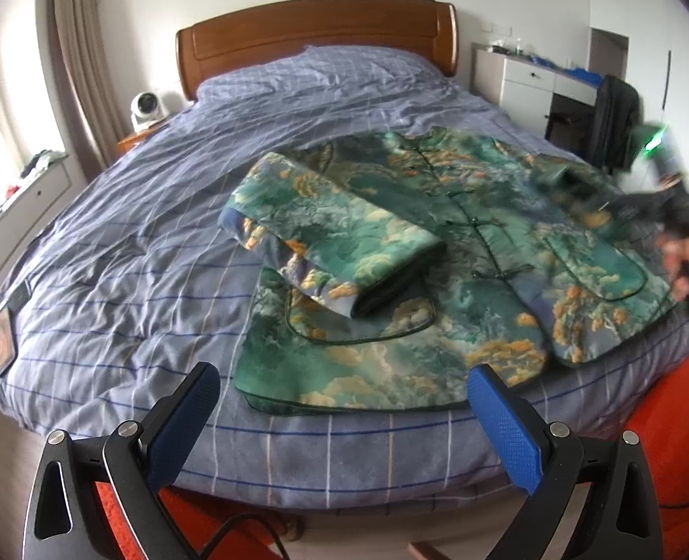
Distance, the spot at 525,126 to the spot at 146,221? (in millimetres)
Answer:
~2179 mm
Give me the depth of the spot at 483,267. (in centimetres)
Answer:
~30.3 cm
